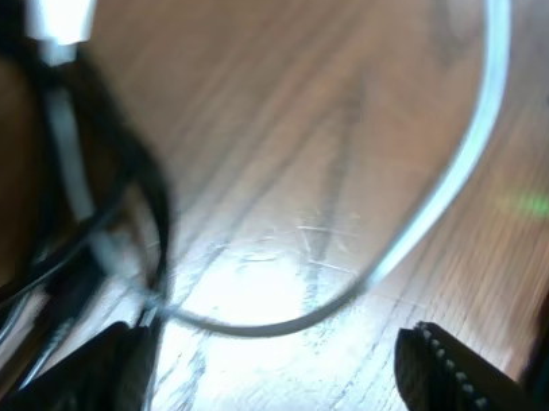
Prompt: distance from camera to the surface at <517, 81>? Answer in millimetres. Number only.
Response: 230

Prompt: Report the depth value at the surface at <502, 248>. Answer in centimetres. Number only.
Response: 23.9

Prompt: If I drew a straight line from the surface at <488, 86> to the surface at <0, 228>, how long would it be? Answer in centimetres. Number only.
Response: 21.9

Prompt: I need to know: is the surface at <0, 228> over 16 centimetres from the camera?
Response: No.

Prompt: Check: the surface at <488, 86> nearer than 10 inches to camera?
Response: Yes.

